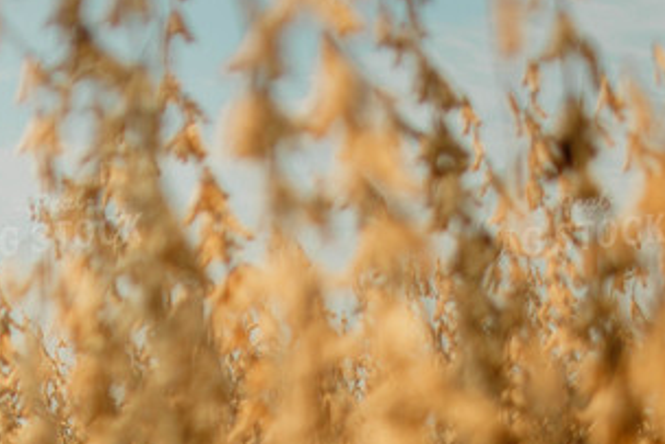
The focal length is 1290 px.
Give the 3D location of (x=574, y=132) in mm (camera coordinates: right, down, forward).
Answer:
(290, -109, 1639)

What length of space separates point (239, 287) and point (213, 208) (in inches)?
6.7

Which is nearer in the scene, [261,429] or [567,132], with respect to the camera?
[567,132]

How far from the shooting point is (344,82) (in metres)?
1.48

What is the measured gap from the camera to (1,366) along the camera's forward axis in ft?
10.4

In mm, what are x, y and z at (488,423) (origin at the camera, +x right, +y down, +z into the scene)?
(174, 228, 1506)

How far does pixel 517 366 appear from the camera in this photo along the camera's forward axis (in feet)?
8.33

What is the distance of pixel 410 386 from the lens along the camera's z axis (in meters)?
1.47

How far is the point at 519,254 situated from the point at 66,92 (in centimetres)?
124

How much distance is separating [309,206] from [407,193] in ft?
0.53

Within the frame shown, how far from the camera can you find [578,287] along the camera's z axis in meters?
3.10

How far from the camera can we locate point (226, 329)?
6.16ft

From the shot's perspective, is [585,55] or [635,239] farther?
[635,239]

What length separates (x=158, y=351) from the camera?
1806 mm

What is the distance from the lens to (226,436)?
1.99 meters

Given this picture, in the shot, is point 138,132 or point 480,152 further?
point 480,152

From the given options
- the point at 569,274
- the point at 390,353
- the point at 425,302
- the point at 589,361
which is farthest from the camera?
the point at 569,274

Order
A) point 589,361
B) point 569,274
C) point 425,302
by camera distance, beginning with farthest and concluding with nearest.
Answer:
point 569,274 > point 425,302 > point 589,361

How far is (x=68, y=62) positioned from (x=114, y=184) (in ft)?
0.82

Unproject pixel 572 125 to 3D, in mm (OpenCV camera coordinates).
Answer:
(288, -118, 1644)

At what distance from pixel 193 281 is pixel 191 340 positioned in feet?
0.28

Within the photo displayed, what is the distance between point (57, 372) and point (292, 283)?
1.75 metres

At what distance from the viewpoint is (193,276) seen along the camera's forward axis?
1794 mm
